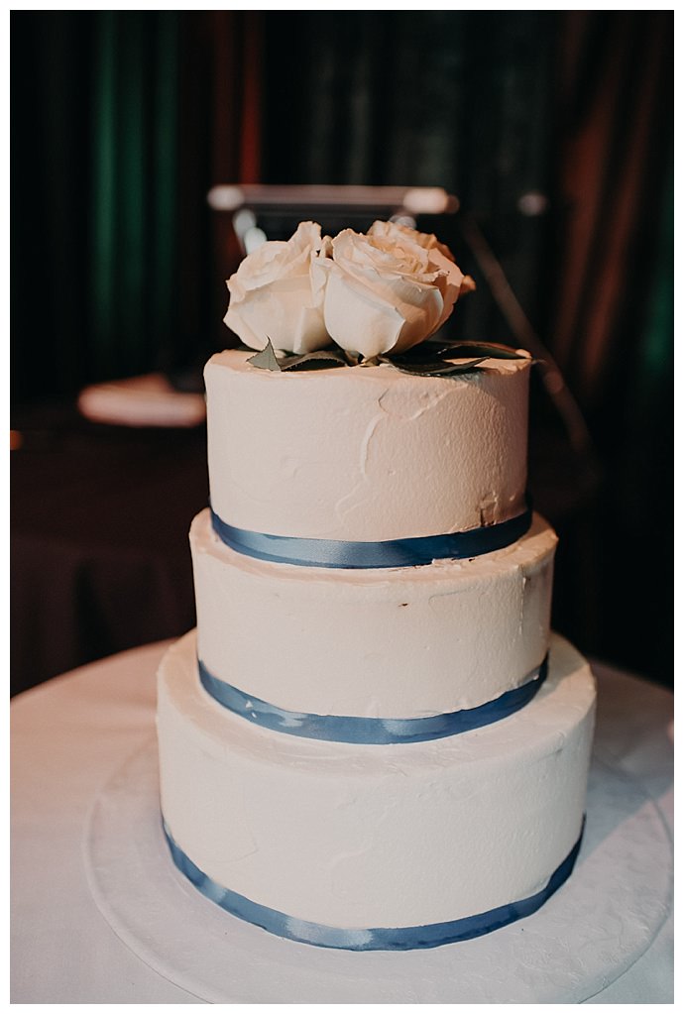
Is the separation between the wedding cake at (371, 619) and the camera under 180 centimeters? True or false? true
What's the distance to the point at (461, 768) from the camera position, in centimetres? 78.6
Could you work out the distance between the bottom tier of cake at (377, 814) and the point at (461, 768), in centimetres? 5.3
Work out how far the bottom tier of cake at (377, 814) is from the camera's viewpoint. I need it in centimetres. 78.3
